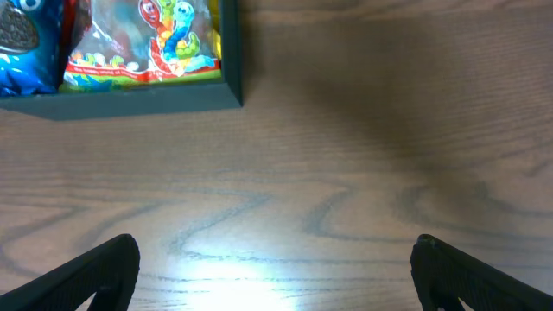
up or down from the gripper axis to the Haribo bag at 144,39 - up
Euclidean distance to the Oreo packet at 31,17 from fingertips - 0.27 metres
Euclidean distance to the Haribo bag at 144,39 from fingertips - 0.21 metres
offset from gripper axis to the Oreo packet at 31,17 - 0.19 metres to the left, 0.08 metres up
